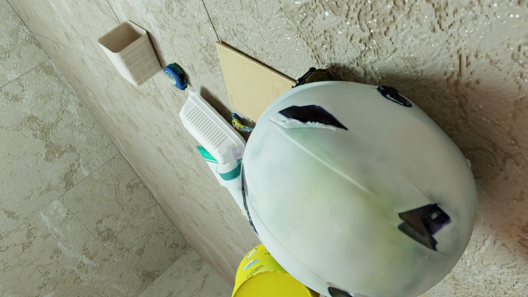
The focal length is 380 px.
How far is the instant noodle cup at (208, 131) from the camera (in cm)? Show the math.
Edge pixels: (185, 102), (241, 158)
True size ≈ 17.5 cm
Size in the image = sqrt((241 - 185)^2 + (158 - 102)^2) = 79 px
Distance from the camera = focal length * true size / size in the image = 380 * 17.5 / 79 = 84.2 cm
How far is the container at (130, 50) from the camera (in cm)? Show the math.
Edge pixels: (115, 27), (150, 78)
True size ≈ 14.3 cm
Size in the image = sqrt((150 - 115)^2 + (78 - 27)^2) = 62 px
Distance from the camera = focal length * true size / size in the image = 380 * 14.3 / 62 = 87.6 cm
